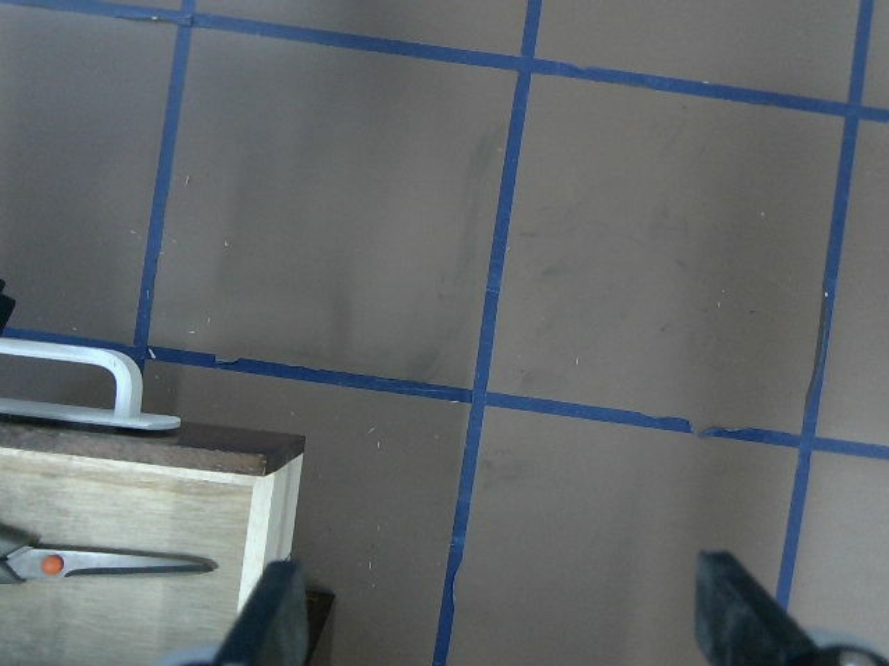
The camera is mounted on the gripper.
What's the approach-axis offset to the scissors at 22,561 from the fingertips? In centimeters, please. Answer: 15.5
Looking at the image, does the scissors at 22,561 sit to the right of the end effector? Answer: no
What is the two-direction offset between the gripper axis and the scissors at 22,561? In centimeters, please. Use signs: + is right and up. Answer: (-22.8, -7.4)
